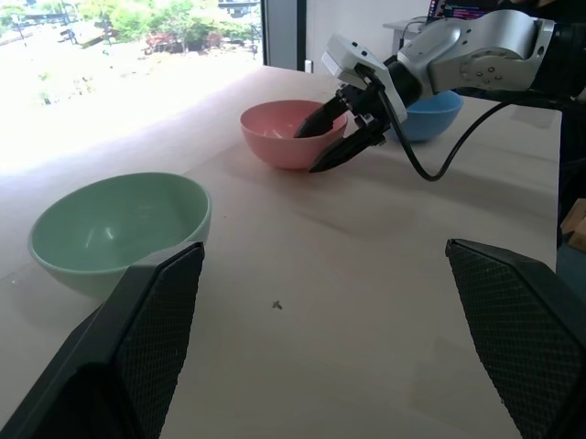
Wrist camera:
Q1. what is distance of the surface at (539, 155) to the camera
[millimeters] Just the number.
A1. 461

Q2. The surface at (90, 112) is less than 500 mm from camera, true? (Y/N)
A2. N.

Q3. From this vantage point, how far off is the surface at (109, 98), in millimeters? Just the number.
A3. 712

Q4. What distance separates the surface at (151, 112) from the camera, in millimeters? Just the number.
A4. 634

Q5. Depth estimate for the surface at (273, 187), please. [millimeters] Just the number.
A5. 402

Q6. camera to the surface at (21, 209) distance pls
[millimeters] Just the number.
A6. 391

Q7. What's the range from the camera to the surface at (548, 166), in millimeters? Just the number.
A7. 434

